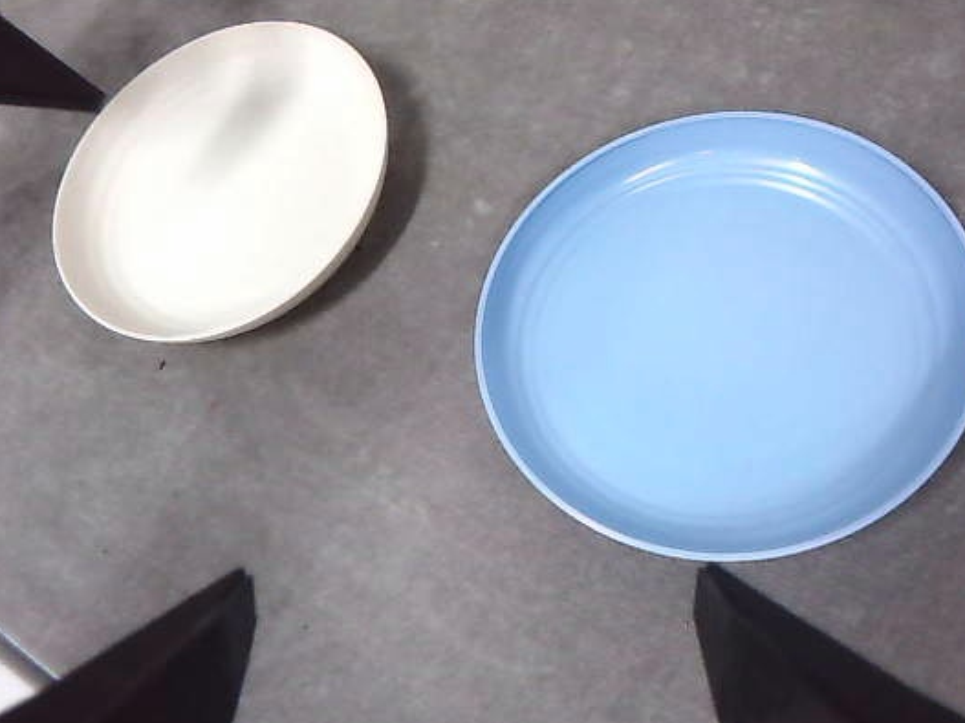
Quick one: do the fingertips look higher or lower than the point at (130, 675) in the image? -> The fingertips are higher in the image.
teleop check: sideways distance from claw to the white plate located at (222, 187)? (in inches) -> Roughly 5.6 in left.
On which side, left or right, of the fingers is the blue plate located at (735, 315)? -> Should be right.
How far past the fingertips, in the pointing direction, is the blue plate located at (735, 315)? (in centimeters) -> That'd be 24.1 cm.
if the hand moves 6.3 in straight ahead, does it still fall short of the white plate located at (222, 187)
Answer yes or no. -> yes
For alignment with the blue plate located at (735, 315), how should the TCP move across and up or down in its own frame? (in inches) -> Move 4.4 in right and 1.0 in down.
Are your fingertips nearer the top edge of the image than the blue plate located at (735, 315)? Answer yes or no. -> No.
